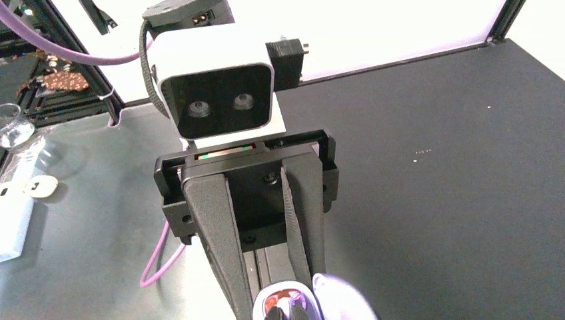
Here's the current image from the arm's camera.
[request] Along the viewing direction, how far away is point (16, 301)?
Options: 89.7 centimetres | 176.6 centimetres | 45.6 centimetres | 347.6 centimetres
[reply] 45.6 centimetres
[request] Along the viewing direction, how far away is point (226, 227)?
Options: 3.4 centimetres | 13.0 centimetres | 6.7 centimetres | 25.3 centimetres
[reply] 13.0 centimetres
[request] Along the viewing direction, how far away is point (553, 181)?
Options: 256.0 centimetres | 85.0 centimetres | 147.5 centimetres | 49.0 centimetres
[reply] 49.0 centimetres
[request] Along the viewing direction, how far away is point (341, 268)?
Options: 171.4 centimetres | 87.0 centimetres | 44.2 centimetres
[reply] 44.2 centimetres
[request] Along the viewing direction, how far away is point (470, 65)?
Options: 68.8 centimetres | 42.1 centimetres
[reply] 68.8 centimetres
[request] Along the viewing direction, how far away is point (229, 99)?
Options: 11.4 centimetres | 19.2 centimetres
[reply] 11.4 centimetres
